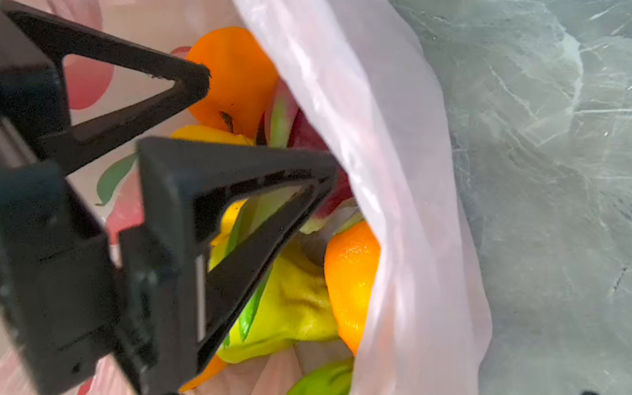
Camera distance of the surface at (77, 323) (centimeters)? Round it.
around 13 centimeters

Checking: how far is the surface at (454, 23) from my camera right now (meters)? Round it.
around 0.29 meters

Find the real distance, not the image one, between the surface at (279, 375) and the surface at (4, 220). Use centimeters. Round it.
around 20 centimeters

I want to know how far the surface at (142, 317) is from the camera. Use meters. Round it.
around 0.13 meters

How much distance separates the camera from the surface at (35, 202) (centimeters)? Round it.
around 11 centimeters

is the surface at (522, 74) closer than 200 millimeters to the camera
nope

